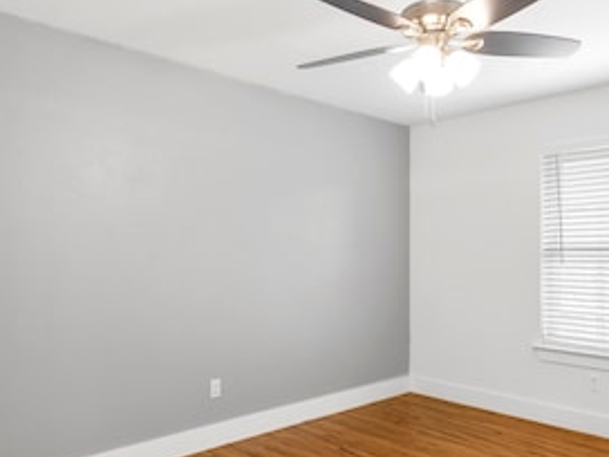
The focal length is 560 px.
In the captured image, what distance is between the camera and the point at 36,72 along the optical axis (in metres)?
3.12

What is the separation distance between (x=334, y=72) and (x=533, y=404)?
289 centimetres

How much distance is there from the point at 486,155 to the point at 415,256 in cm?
113

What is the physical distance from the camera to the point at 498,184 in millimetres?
4496

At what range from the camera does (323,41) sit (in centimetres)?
319

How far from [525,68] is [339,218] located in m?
1.83

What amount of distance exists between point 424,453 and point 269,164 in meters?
2.27

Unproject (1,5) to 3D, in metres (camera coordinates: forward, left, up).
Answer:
(2.94, 1.50, 1.11)

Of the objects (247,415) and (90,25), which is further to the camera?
(247,415)

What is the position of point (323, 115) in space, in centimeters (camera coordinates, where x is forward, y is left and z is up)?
(452, -17, 90)

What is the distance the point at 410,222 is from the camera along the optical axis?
517 cm

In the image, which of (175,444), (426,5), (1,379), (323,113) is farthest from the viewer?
(323,113)

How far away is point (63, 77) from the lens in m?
3.21

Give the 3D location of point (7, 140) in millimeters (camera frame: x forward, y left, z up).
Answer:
(3024, 1525, 454)

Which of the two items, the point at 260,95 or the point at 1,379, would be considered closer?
the point at 1,379

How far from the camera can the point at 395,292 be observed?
501cm

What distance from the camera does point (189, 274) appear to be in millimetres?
3686

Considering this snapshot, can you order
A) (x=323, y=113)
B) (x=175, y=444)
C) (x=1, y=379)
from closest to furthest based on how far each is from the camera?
(x=1, y=379) < (x=175, y=444) < (x=323, y=113)

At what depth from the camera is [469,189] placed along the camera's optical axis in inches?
185

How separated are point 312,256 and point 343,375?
1.04m

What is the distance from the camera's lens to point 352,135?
4.73 m

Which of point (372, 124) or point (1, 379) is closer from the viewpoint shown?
point (1, 379)

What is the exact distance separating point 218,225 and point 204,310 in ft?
1.90
